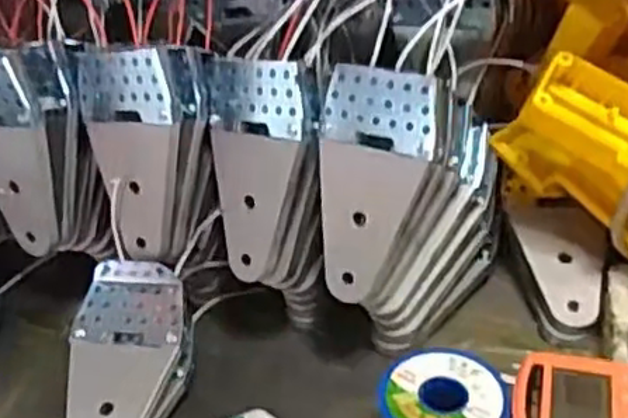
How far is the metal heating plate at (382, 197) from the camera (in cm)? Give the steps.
Edge pixels: (390, 70), (351, 305)
Real size: about 13.8 cm
Size in the image = sqrt((390 - 351)^2 + (305 - 70)^2) = 238 px
Focal length: about 850 px
Distance from the camera = focal length * real size / size in the image = 850 * 13.8 / 238 = 49.3 cm
